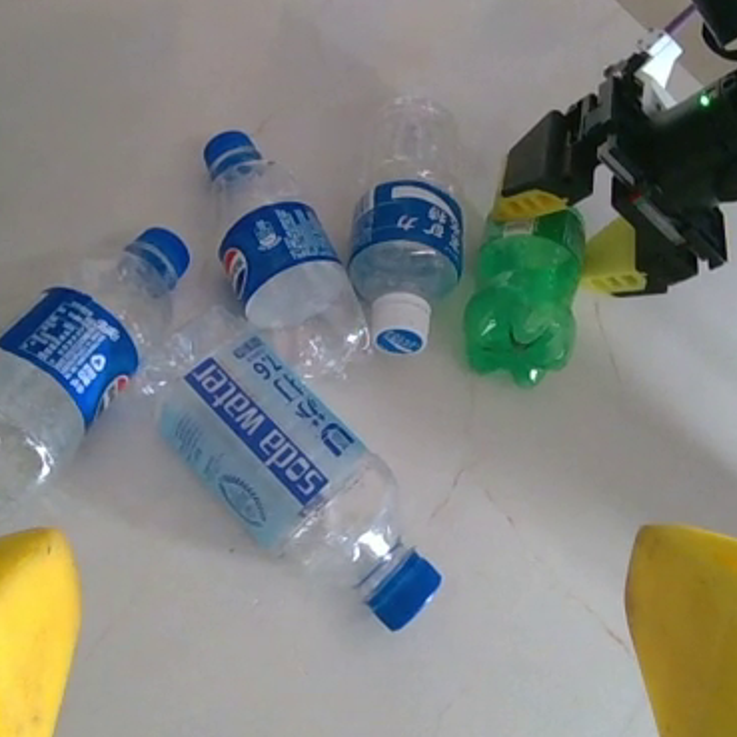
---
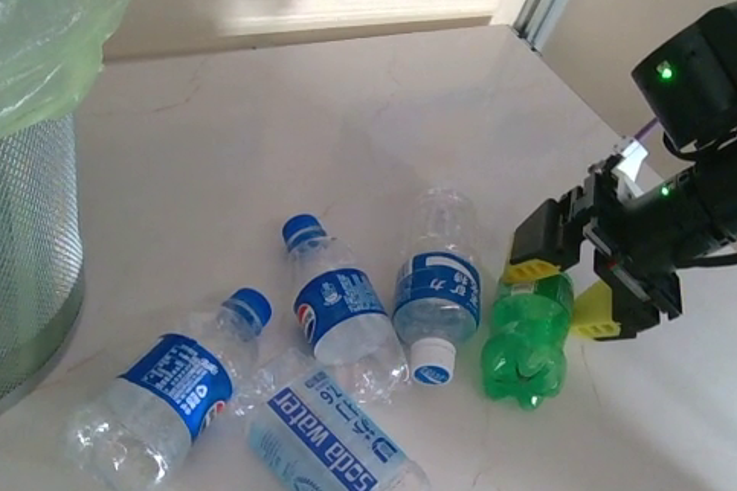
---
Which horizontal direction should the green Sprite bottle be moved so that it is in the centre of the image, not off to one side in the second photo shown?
left
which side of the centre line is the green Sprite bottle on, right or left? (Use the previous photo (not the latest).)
right
